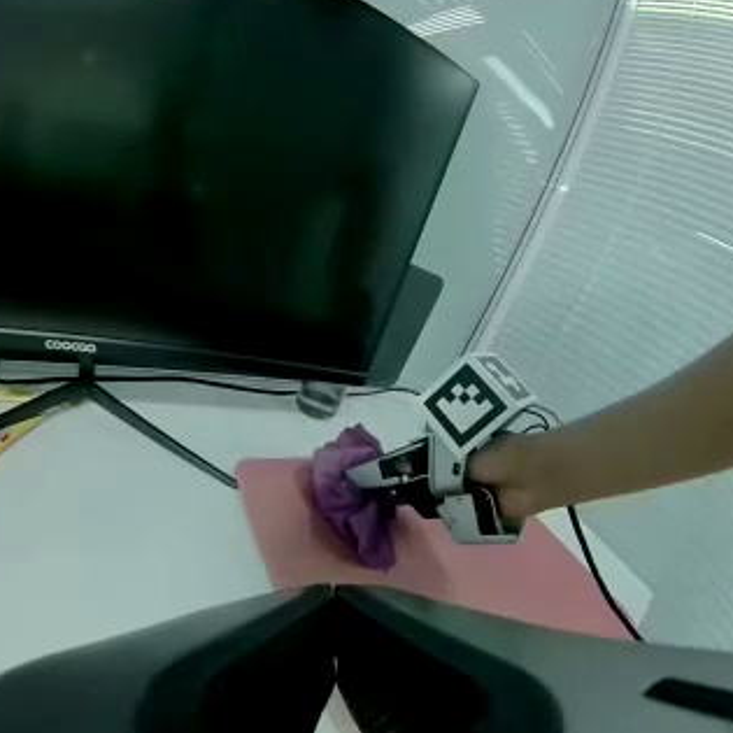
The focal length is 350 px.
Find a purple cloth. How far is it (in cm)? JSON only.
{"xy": [364, 515], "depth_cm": 35.6}
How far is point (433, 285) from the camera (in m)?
0.592
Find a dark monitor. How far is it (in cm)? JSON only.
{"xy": [124, 138], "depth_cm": 19.5}
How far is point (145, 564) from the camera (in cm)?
24.6
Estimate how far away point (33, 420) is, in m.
0.303
